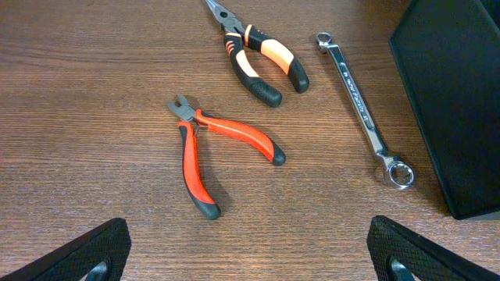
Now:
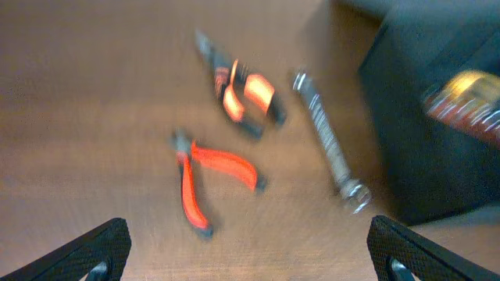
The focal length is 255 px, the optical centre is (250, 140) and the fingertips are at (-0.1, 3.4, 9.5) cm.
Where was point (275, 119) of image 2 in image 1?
[295, 86]
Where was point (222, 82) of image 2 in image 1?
[233, 48]
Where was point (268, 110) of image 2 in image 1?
[287, 77]
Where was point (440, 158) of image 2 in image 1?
out of view
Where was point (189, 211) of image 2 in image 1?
[192, 191]
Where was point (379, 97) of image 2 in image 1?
[419, 68]
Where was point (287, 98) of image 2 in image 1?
[310, 65]
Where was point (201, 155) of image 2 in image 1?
[208, 127]
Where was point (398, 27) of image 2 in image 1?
out of view
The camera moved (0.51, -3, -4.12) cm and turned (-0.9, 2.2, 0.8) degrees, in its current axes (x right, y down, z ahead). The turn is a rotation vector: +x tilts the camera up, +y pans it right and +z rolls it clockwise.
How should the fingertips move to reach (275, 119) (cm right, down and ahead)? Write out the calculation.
Match in image 1: (295, 86)
Lens distortion: small
With the camera's turn undone = (295, 86) rotated by (0.9, -2.2, -0.8) degrees = (284, 82)
Disparity in y = 82 - 119 = -37 px
Pixels from centre = 82 - 140 = -58 px
Depth = (focal length * move down - pixels from centre * move ahead) / disparity = (255 * (-3) - (-58) * (-4.12)) / (-37) = (-765 - 238.96) / (-37) = -1003.96 / (-37) = 27.1 cm
Right of the camera = (x - centre x) * depth / focal length = (275 - 250) * 27.1 / 255 = 2.7 cm
Down from the camera = (y - centre y) * depth / focal length = (119 - 140) * 27.1 / 255 = -2.2 cm
Offset = (right, down, depth) - fingertips = (2.7, -2.2, 27.1) - (-0.1, 3.4, 9.5) = (2.8, -5.6, 17.6) cm
Between the fingers? no
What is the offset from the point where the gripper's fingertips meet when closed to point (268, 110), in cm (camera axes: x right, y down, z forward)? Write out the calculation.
Match in image 1: (287, 77)
Lens distortion: small
With the camera's turn undone = (287, 77) rotated by (0.9, -2.2, -0.8) degrees = (276, 73)
Disparity in y = 73 - 110 = -37 px
Pixels from centre = 73 - 140 = -67 px
Depth = (focal length * move down - pixels from centre * move ahead) / disparity = (255 * (-3) - (-67) * (-4.12)) / (-37) = (-765 - 276.04) / (-37) = -1041.04 / (-37) = 28.1 cm
Right of the camera = (x - centre x) * depth / focal length = (268 - 250) * 28.1 / 255 = 2.0 cm
Down from the camera = (y - centre y) * depth / focal length = (110 - 140) * 28.1 / 255 = -3.3 cm
Offset = (right, down, depth) - fingertips = (2.0, -3.3, 28.1) - (-0.1, 3.4, 9.5) = (2.1, -6.7, 18.6) cm
Between the fingers? no
